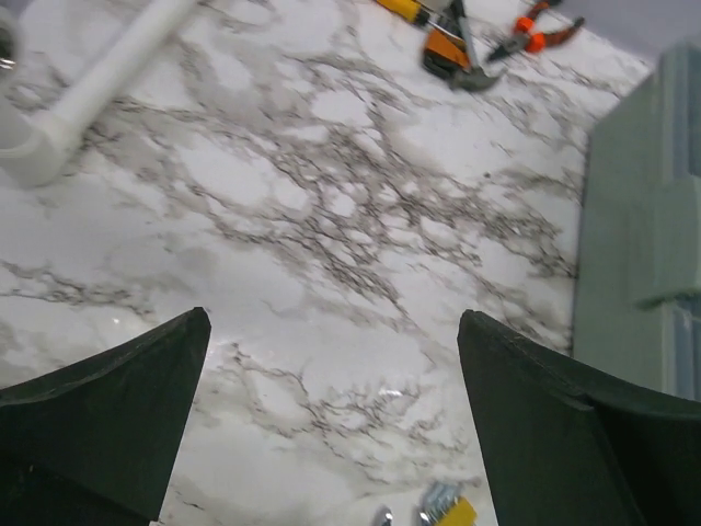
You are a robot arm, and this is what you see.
Quick one: depth of point (203, 355) (centimetres)?

14.3

Can you see whether point (107, 235) or point (253, 114) is farther from the camera?

point (253, 114)

So how far away from us is point (227, 86) in this picture (centimetres)?

37.2

Point (208, 252) or point (268, 107): which one is farther away from the camera?

point (268, 107)

What's the depth to point (632, 318) (centimetres)?

32.9

Distance, point (107, 235) to point (268, 107) (centimetres)?

17.0

How far from point (203, 355) is point (208, 252) (centimetres)?

19.9

